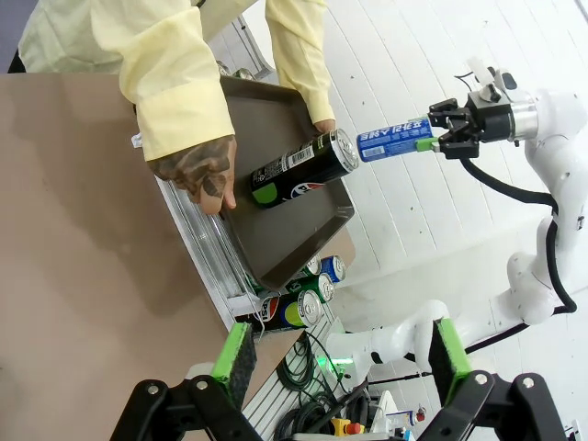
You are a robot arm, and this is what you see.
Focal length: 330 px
Prompt: Which is closer to the camera if you compare the spot at (85, 424) and the spot at (521, 207)?
1) the spot at (85, 424)
2) the spot at (521, 207)
Response: 1) the spot at (85, 424)

Prompt: Distance, the spot at (537, 166) to the spot at (85, 424)?
1) 133 centimeters
2) 79 centimeters
3) 225 centimeters
Response: 2) 79 centimeters

Prompt: What is the distance between the camera and the spot at (48, 362)?
1) 27 centimeters
2) 52 centimeters
3) 14 centimeters
4) 7 centimeters
Response: 1) 27 centimeters

Prompt: Which is farther from the spot the photo was taken from, the spot at (225, 412) or the spot at (298, 309)?
1) the spot at (225, 412)
2) the spot at (298, 309)
Response: 2) the spot at (298, 309)

Prompt: Need the closer of the spot at (537, 166) and the spot at (512, 371) to the camera.
1) the spot at (537, 166)
2) the spot at (512, 371)
Response: 1) the spot at (537, 166)

Prompt: distance from the spot at (298, 309) to the spot at (48, 362)?
1) 33 centimeters
2) 23 centimeters
3) 69 centimeters
4) 48 centimeters
Response: 1) 33 centimeters

